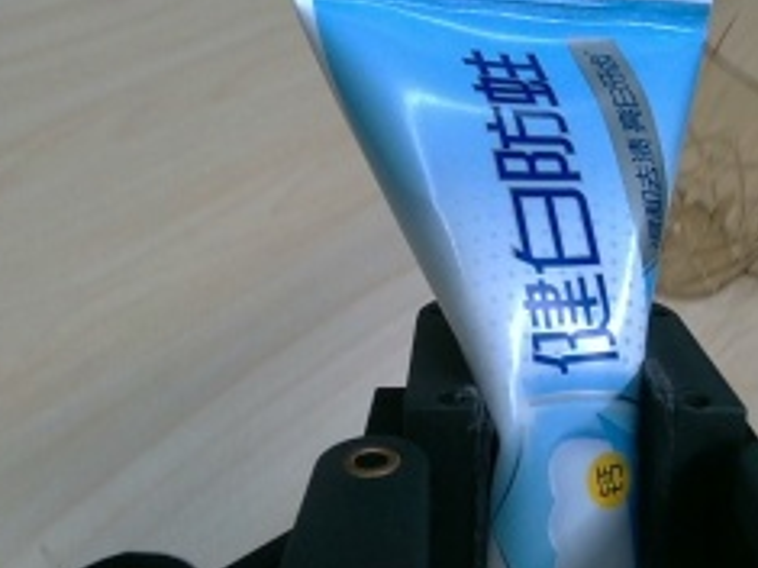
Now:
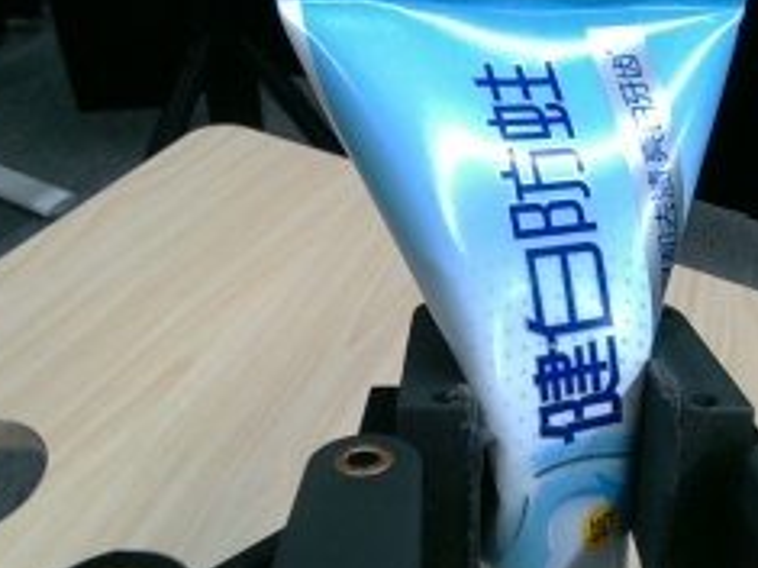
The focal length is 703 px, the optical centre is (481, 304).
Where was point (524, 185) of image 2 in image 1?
moved
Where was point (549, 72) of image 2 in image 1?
moved
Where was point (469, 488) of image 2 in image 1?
on the gripper
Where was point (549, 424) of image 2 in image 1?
moved
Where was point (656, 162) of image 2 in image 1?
moved
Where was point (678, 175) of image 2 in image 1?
moved
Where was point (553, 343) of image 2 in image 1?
moved
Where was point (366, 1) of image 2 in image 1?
moved
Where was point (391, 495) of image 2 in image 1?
on the gripper
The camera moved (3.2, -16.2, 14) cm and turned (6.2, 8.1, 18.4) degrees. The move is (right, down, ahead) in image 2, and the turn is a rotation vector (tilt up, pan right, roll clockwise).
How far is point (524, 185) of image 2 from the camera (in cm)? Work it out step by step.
In image 1: it moved, so can't triangulate
Estimated depth ≈ 8.4 cm
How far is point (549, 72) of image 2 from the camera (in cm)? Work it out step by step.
In image 1: it moved, so can't triangulate
Estimated depth ≈ 8.8 cm
